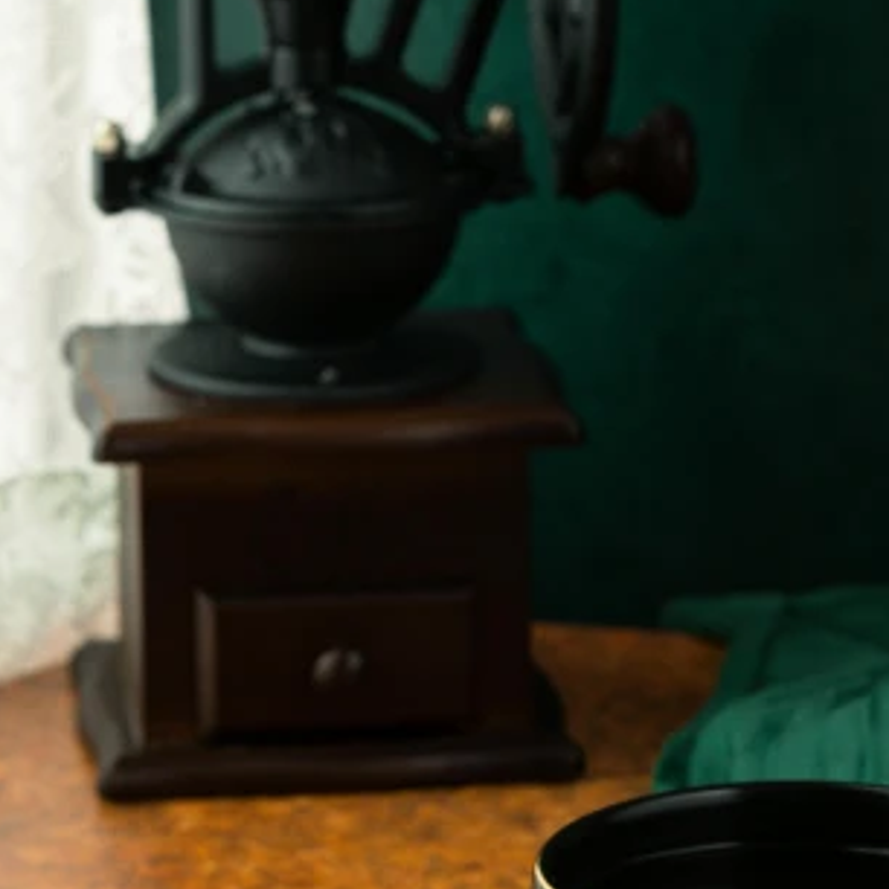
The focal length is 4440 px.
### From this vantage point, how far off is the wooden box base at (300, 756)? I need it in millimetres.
It's roughly 1259 mm from the lens.

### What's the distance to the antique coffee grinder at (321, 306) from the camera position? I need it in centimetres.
About 127.0 cm.

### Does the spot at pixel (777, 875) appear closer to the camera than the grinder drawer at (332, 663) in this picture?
yes

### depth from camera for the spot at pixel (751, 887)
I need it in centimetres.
Its depth is about 101.4 cm.

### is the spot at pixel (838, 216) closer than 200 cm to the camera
yes

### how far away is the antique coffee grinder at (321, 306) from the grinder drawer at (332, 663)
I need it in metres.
Somewhere around 0.102 m.

